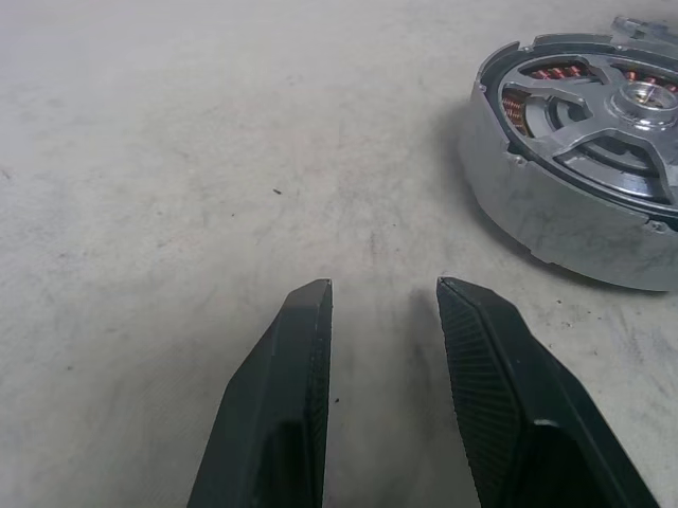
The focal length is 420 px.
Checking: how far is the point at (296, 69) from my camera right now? Maybe 15.6 centimetres.
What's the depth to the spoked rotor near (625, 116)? The camera is 9.9 centimetres from the spoked rotor near (625, 116).
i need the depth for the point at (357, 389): It's roughly 7.9 centimetres from the lens.
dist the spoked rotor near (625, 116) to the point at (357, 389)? About 9.1 centimetres.
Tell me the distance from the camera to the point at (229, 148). 12.9 centimetres.
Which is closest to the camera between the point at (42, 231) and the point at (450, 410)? Pretty sure it's the point at (450, 410).
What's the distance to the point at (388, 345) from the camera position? Its depth is about 8.6 centimetres.
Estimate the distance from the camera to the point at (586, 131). Approximately 9.7 centimetres.
